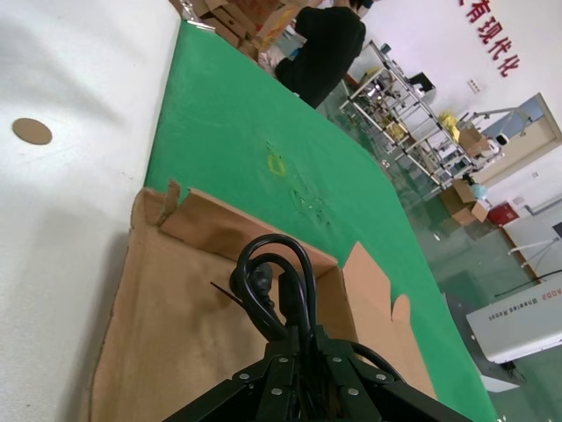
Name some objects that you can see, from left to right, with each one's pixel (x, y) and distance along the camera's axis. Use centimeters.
1. open cardboard box: [171, 337]; 23.9 cm
2. yellow plastic bag: [449, 120]; 441.2 cm
3. brown cardboard box: [458, 200]; 492.3 cm
4. brown cardboard box: [472, 141]; 457.1 cm
5. red box: [503, 214]; 614.6 cm
6. white machine: [528, 322]; 191.3 cm

